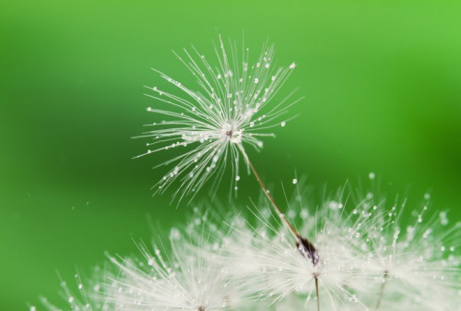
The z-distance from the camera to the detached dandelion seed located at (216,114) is 59 millimetres.
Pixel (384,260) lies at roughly 59 millimetres from the camera.
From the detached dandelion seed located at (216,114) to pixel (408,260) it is 18 millimetres.
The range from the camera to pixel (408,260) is 62 millimetres.
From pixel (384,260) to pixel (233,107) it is 15 millimetres.
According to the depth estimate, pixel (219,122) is 58 millimetres from the camera.
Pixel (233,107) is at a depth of 59 millimetres.
